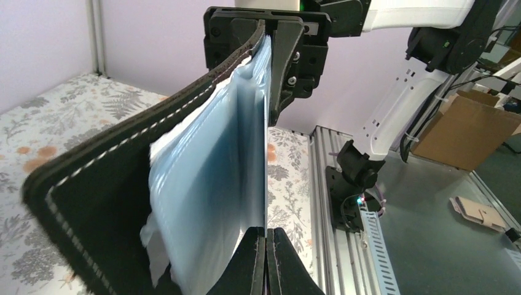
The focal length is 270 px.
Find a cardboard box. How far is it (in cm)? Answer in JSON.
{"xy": [469, 128], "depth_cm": 82.4}
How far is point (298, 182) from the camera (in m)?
0.649
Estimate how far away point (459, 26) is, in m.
0.371
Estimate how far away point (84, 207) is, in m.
0.060
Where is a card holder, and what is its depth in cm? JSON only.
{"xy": [85, 193], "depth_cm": 5.9}
